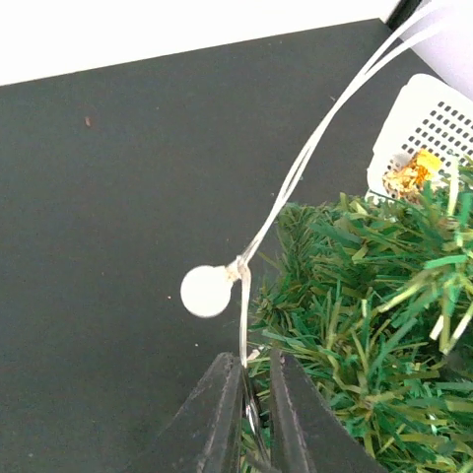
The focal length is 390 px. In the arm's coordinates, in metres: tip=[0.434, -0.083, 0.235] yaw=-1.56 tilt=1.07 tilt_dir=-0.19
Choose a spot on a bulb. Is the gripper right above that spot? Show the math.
Bulb: at (206, 291)
Going straight down, the gripper lands at: (152, 450)
Gap right in the picture: about 0.028 m
Gap up in the picture: about 0.129 m
Picture right, in the arm's axes = (cos(yaw), sin(yaw)) = (cos(-1.56), sin(-1.56)) = (0.011, -1.000)
Picture up, in the arm's axes = (-sin(yaw), cos(yaw)) = (1.000, 0.011)
Move = gap right * picture right + gap up * picture up = 0.028 * (0.011, -1.000) + 0.129 * (1.000, 0.011) = (0.129, -0.027) m
Goal = tip + move = (0.434, -0.083) + (0.129, -0.027) = (0.563, -0.110) m
Distance to move = sqrt(0.129^2 + (-0.027)^2) = 0.132 m
Lined up (within 0.02 m)? 0.132 >= 0.02, so no
